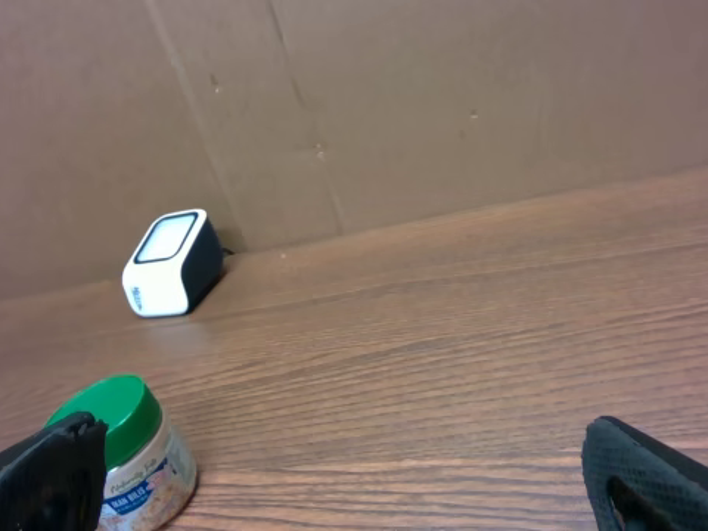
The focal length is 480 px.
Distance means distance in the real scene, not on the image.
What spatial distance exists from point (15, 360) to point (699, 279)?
733 millimetres

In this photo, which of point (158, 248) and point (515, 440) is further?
point (158, 248)

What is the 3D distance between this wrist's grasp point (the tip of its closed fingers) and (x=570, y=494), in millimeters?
215

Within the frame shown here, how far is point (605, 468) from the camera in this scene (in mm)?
87

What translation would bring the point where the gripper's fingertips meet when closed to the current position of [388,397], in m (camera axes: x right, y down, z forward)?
(0.026, 0.063, 0.261)

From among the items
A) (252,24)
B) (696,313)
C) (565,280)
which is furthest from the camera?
(252,24)

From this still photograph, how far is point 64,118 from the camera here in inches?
25.57

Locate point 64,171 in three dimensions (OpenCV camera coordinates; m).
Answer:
(-0.424, -0.137, 0.695)

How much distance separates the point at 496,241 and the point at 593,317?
167 mm

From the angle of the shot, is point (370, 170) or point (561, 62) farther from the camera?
point (370, 170)

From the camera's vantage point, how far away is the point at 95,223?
2.404 feet

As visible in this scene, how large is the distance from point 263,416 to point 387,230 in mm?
319

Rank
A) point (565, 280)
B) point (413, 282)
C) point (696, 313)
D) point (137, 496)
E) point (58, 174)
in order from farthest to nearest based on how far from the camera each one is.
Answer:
point (58, 174)
point (413, 282)
point (565, 280)
point (696, 313)
point (137, 496)

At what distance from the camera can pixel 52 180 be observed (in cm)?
70.9

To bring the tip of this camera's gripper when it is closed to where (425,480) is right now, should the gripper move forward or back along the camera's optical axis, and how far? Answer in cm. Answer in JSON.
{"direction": "forward", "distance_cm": 19.2}

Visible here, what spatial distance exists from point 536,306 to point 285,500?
0.818 ft

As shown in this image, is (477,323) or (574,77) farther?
(574,77)

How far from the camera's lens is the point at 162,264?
558 mm

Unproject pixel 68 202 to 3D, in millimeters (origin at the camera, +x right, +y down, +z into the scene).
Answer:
(-434, -95, 724)

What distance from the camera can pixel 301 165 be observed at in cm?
62.0

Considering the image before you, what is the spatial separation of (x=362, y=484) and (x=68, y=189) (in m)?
0.648

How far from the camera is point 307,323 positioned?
47.7 cm

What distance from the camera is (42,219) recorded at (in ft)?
2.467

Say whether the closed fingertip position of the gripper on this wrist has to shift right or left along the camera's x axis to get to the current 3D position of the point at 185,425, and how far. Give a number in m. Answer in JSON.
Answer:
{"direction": "left", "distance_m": 0.139}

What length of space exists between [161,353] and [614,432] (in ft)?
1.622

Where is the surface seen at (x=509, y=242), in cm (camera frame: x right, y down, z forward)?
(16.6, -2.4, 50.9)

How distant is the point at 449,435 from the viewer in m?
0.310
